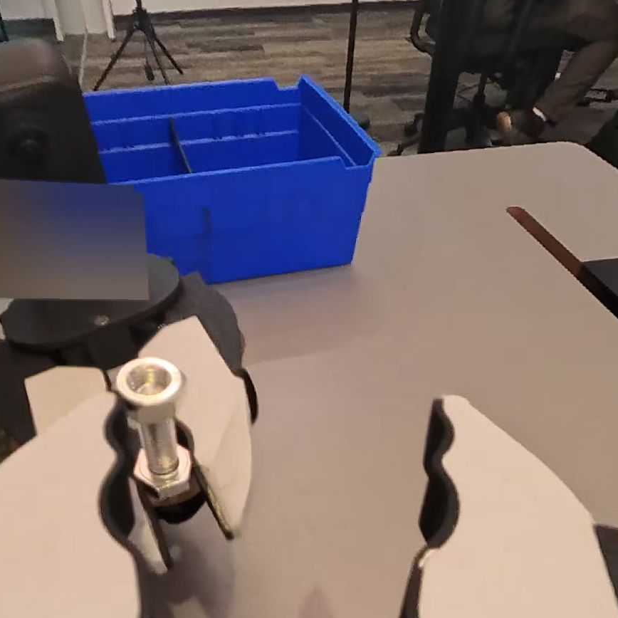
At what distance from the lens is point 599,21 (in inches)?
91.65

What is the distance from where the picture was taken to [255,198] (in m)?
0.482

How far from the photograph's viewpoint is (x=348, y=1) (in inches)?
201.09

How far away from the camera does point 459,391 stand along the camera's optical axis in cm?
42.0

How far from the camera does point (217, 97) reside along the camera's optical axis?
644 mm

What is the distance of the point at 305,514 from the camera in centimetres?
32.3

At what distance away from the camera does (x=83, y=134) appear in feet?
0.703

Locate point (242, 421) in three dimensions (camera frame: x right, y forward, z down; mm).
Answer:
(-21, 177, 37)

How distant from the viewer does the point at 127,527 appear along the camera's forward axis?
9.7 centimetres

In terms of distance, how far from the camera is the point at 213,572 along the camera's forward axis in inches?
11.38
